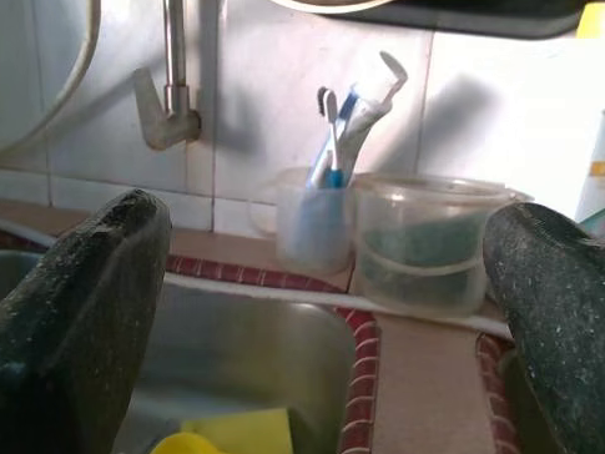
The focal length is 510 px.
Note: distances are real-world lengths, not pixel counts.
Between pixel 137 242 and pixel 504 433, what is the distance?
0.882 feet

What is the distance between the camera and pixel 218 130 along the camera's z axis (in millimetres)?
475

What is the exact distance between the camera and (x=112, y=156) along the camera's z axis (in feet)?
1.661

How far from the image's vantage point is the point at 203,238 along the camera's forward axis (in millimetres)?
495

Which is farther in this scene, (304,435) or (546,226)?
(304,435)

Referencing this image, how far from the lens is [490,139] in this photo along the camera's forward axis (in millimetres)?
430

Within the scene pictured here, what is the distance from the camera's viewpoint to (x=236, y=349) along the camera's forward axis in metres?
0.442

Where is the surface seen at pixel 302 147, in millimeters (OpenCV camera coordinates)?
(0, -75, 465)

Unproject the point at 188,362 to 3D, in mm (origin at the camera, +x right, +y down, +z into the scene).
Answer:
(-102, 121, 458)

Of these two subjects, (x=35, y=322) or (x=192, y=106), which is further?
(x=192, y=106)

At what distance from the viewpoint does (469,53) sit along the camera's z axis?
41.0 cm

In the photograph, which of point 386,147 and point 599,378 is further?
point 386,147

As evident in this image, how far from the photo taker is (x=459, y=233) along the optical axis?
0.349 meters

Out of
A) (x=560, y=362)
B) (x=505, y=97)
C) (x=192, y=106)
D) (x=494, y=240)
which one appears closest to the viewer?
(x=560, y=362)

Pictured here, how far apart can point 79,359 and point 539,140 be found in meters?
0.358

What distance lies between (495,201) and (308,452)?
0.794 feet

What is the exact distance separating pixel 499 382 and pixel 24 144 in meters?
0.501

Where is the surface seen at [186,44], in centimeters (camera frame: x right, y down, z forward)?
(-10.7, -16.9, 45.0)

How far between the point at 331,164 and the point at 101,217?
0.321 meters

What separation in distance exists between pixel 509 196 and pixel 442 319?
102 millimetres

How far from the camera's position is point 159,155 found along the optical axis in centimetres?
49.6

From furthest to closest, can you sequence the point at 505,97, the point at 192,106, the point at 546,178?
the point at 192,106 > the point at 505,97 > the point at 546,178

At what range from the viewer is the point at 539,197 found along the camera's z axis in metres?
0.356
